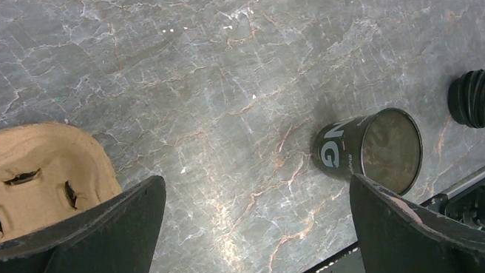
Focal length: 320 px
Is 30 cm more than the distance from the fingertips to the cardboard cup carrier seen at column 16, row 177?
Yes.

